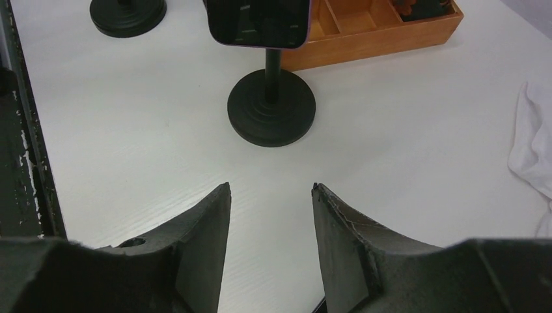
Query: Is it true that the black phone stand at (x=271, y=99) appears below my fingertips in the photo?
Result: No.
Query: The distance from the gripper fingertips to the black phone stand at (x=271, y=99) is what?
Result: Roughly 8 inches.
